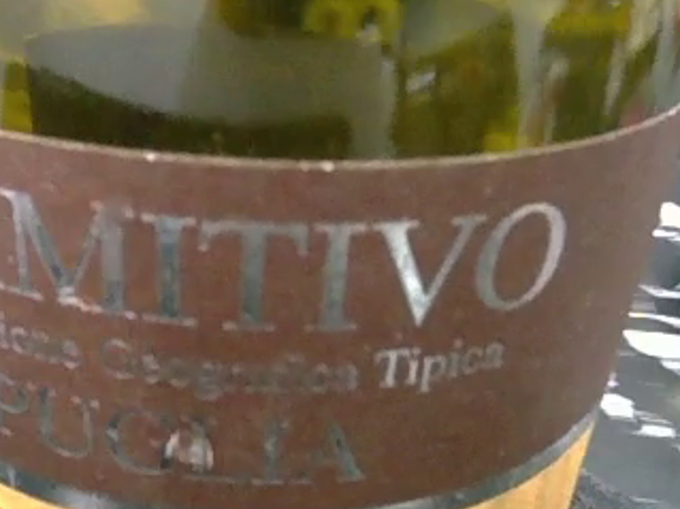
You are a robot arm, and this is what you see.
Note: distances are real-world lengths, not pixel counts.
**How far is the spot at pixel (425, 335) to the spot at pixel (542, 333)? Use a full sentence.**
The distance of the spot at pixel (425, 335) from the spot at pixel (542, 333) is about 10 mm.

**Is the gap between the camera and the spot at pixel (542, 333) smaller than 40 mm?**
no

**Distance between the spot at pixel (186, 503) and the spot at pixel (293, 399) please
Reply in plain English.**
Straight-line distance, the spot at pixel (186, 503) to the spot at pixel (293, 399): 11 mm.

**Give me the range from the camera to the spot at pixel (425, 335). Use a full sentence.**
The estimated depth of the spot at pixel (425, 335) from the camera is 61 mm.

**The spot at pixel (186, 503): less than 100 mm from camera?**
yes

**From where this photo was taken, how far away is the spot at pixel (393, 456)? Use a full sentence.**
Measured from the camera, the spot at pixel (393, 456) is 64 mm away.

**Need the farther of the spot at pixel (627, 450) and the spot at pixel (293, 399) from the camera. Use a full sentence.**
Of the spot at pixel (627, 450) and the spot at pixel (293, 399), the one sitting further away is the spot at pixel (627, 450).

